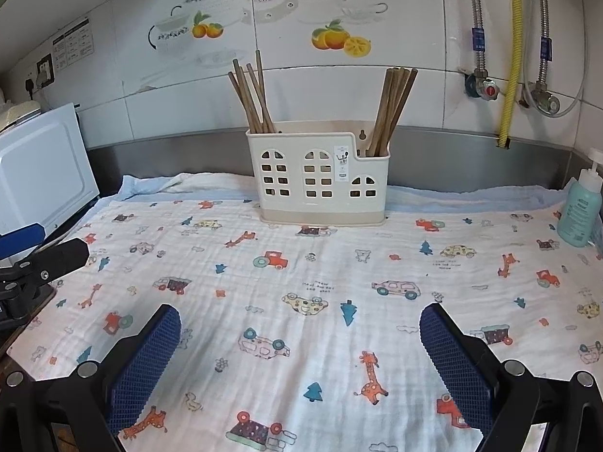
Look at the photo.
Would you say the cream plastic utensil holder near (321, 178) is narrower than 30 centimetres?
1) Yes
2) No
1
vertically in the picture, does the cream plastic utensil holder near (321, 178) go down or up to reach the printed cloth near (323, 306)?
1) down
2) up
1
